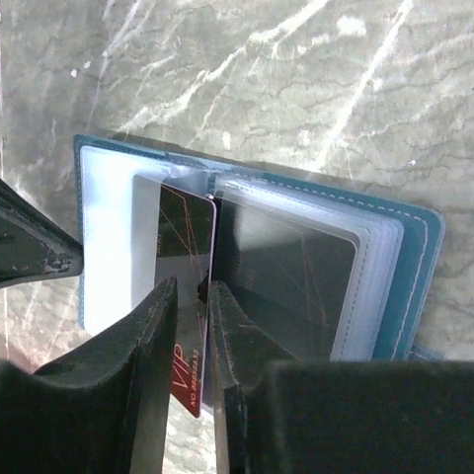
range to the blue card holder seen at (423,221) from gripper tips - 3 inches
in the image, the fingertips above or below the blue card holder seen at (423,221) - below
